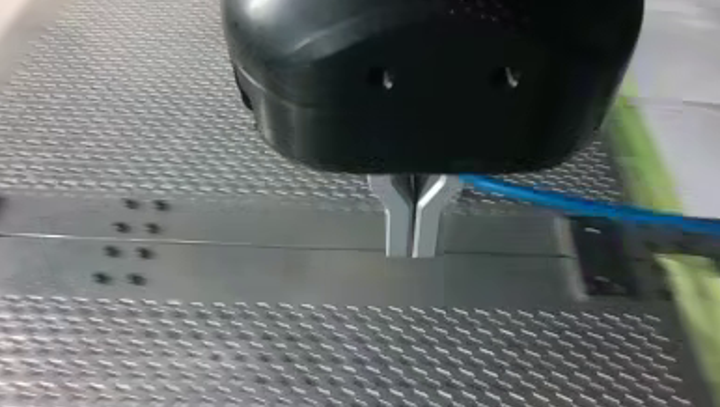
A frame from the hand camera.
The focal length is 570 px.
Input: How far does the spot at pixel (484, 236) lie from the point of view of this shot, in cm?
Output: around 57.6 centimetres
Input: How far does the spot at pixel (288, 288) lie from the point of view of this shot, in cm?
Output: around 52.3 centimetres
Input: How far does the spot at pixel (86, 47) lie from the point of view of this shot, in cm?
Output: around 75.7 centimetres
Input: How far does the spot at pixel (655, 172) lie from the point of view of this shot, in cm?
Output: around 64.8 centimetres
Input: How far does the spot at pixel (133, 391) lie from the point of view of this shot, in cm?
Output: around 45.2 centimetres
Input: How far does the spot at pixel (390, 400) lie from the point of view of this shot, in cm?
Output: around 45.7 centimetres
